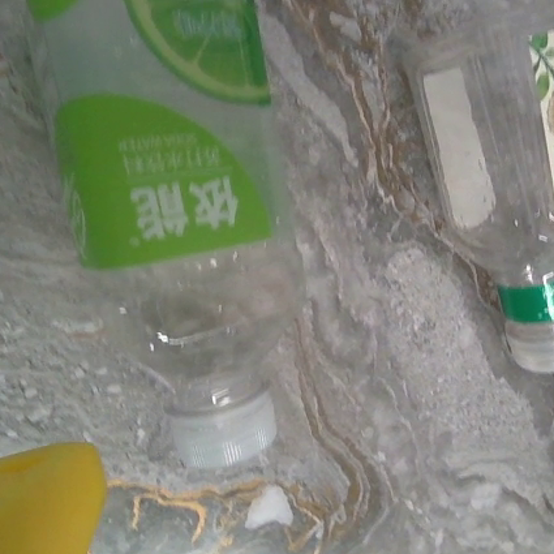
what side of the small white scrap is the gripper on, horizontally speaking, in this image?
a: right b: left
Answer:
a
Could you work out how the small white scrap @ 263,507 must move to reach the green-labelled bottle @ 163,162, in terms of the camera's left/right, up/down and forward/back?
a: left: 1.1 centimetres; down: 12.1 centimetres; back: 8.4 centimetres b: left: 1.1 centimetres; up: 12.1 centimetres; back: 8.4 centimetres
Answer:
b
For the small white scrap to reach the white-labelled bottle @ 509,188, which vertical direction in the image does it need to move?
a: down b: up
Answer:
b
